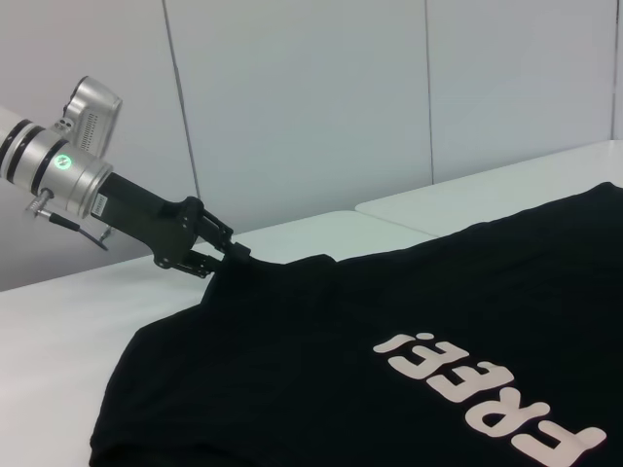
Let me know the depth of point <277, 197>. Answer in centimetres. 90.1 centimetres or so.
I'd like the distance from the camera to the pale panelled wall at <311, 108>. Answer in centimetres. It's roughly 88.5 centimetres from the lens.
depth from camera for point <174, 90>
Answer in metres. I'd estimate 0.805 metres.
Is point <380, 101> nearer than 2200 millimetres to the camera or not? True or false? True.
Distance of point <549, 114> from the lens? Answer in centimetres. I'd estimate 105.4 centimetres.
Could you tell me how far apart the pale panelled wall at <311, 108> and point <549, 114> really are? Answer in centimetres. I'd say 45.3 centimetres.
